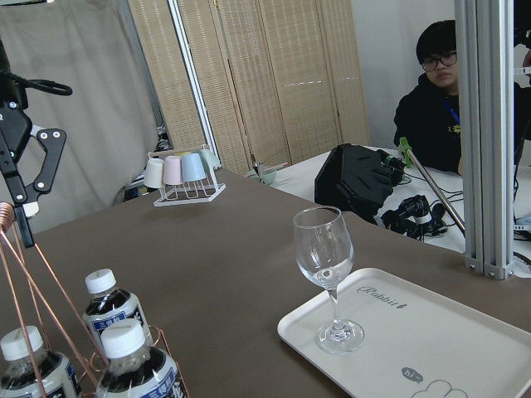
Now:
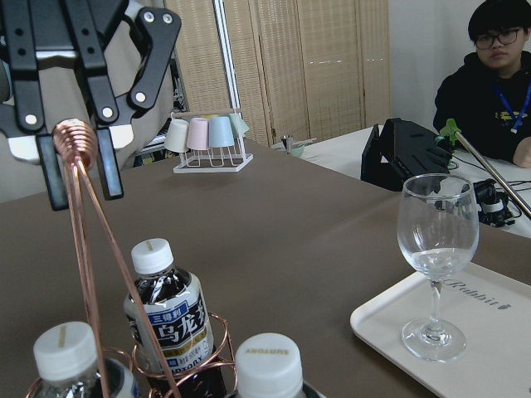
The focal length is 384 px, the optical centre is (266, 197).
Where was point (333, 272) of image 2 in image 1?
[275, 287]
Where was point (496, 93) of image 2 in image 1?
[446, 109]
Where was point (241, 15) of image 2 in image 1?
[212, 54]
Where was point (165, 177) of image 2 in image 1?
[147, 210]
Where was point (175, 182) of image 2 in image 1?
[154, 215]
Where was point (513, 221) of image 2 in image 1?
[445, 230]
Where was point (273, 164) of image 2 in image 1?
[242, 192]
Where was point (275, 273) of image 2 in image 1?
[227, 292]
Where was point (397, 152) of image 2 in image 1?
[343, 176]
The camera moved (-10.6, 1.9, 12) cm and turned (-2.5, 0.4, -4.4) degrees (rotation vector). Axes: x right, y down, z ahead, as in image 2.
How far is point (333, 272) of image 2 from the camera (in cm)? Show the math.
Match in image 1: (275, 287)
Lens distortion: small
Without the rotation = (275, 287) rotated by (2.5, -0.4, 4.4) degrees = (266, 270)
Disparity in x = 266 − 333 = -67 px
Pixels from centre = 266 − 266 = 0 px
Depth = (focal length × move right − pixels from centre × move ahead) ÷ disparity = (384 × (-10.6) − 0 × 12) ÷ (-67) = (-4070.4 − 0) ÷ (-67) = -4070.4 ÷ (-67) = 60.8 cm
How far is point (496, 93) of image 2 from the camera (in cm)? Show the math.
Match in image 1: (446, 109)
Lens distortion: small
Without the rotation = (446, 109) rotated by (2.5, -0.4, 4.4) degrees = (451, 106)
Disparity in x = 451 − 496 = -45 px
Pixels from centre = 451 − 266 = 185 px
Depth = (focal length × move right − pixels from centre × move ahead) ÷ disparity = (384 × (-10.6) − 185 × 12) ÷ (-45) = (-4070.4 − 2220) ÷ (-45) = -6290.4 ÷ (-45) = 139.8 cm
